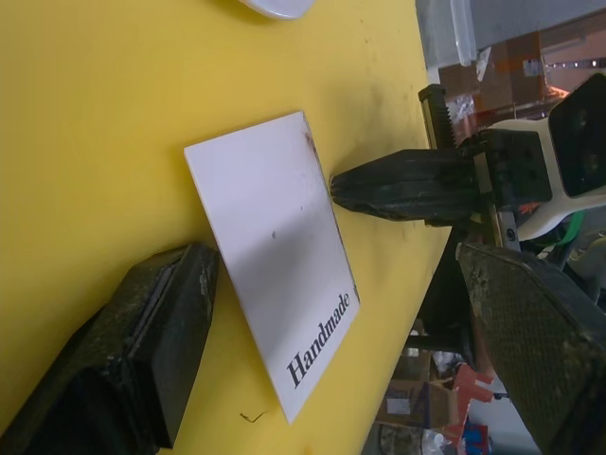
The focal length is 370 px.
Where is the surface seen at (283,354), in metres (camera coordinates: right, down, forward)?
(-0.006, 0.036, 0.107)

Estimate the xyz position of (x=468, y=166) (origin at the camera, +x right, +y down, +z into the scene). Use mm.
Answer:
(78, -30, 178)

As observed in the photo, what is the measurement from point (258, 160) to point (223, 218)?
2.4cm

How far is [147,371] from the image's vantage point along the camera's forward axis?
0.06 meters

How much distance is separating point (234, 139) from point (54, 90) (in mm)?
43

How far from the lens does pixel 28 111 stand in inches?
2.46

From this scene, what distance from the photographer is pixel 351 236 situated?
6.81 inches

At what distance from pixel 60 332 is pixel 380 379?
160 millimetres

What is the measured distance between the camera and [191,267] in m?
0.08

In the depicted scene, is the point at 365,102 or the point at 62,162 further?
the point at 365,102

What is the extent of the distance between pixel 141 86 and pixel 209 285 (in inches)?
1.85

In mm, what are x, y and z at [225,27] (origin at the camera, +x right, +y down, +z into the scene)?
(-23, -59, 109)

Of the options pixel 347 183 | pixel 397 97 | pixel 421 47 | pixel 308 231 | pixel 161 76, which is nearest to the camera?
pixel 161 76

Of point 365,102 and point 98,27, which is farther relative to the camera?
point 365,102

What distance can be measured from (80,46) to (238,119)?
0.147 feet

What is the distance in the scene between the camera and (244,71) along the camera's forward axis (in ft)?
0.38

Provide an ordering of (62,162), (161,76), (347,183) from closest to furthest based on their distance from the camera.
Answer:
(62,162), (161,76), (347,183)

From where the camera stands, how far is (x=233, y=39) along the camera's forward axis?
0.366 ft

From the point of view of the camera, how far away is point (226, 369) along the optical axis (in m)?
0.10

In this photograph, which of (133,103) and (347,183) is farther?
(347,183)

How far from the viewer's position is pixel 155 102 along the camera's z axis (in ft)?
0.28

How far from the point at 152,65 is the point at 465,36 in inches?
15.60

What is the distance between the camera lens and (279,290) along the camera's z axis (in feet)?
0.36
